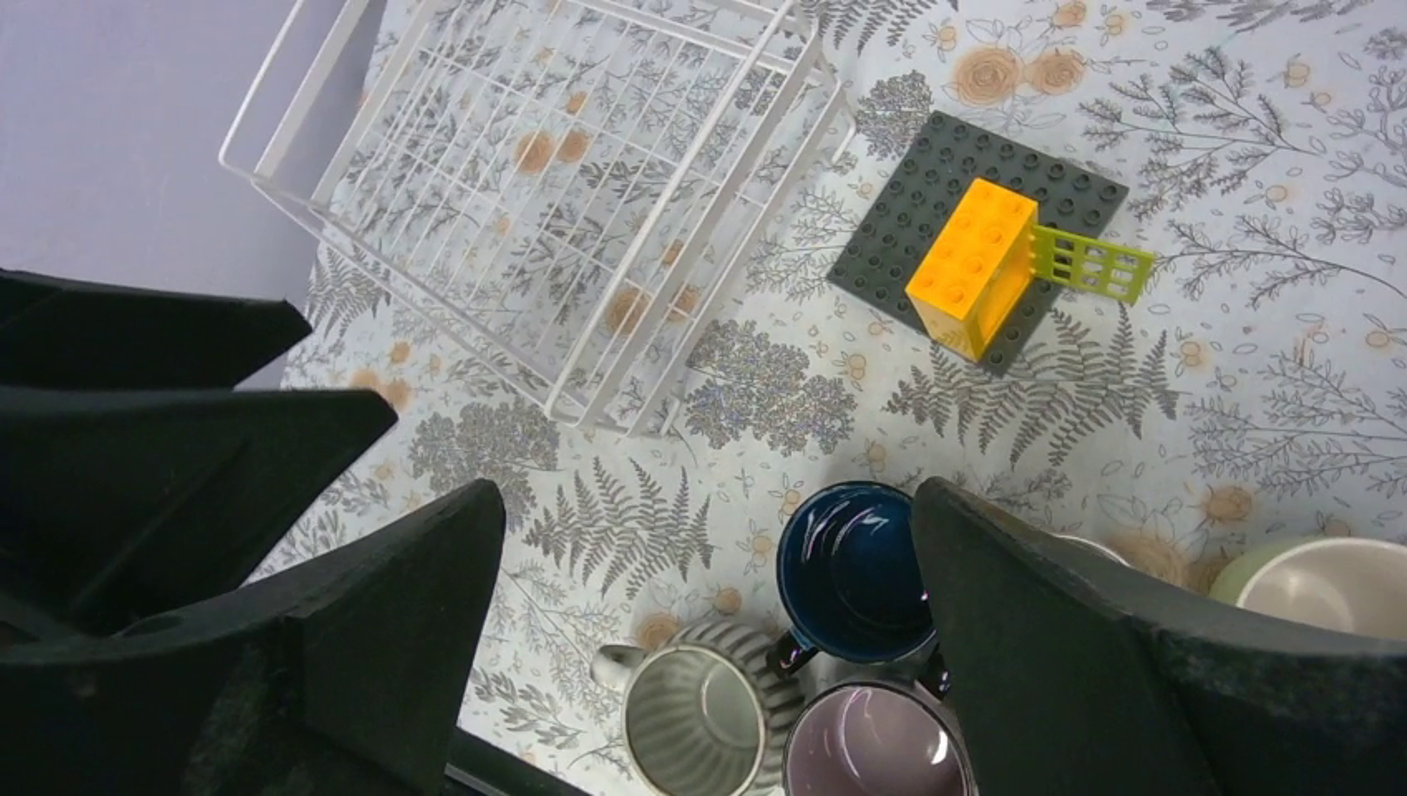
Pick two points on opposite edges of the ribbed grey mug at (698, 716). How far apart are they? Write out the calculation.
True size ≈ 10.2 cm
Endpoints: (625, 735), (800, 690)
Size in the image = sqrt((800 - 625)^2 + (735 - 690)^2) = 181 px
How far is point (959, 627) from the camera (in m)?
0.122
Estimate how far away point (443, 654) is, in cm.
11.7
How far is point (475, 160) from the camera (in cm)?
63.5
